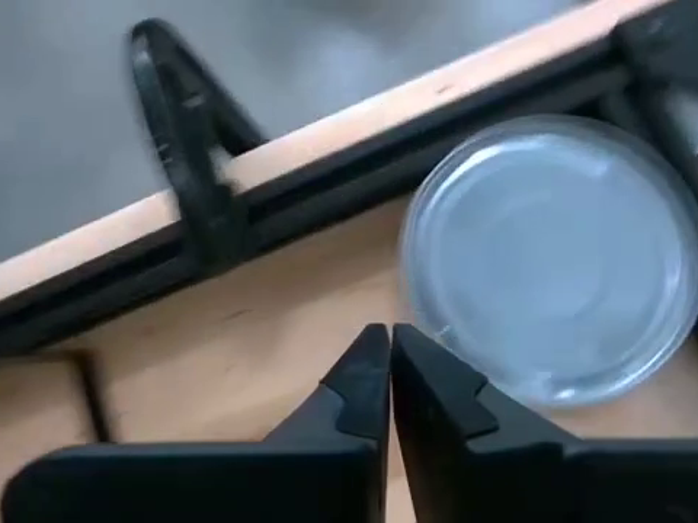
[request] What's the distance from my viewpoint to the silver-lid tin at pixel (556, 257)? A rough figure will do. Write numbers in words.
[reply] one hundred forty-eight millimetres
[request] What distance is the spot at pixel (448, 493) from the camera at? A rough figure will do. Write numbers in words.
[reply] sixty-five millimetres
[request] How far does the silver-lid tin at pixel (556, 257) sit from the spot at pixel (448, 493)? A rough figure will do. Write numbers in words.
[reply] one hundred three millimetres
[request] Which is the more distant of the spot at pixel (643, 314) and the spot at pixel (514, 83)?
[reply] the spot at pixel (514, 83)
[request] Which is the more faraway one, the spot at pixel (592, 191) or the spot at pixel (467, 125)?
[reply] the spot at pixel (467, 125)
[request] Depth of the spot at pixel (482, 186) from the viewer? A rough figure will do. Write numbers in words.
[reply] one hundred forty-nine millimetres
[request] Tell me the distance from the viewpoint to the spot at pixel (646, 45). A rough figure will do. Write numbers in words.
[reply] one hundred sixty millimetres
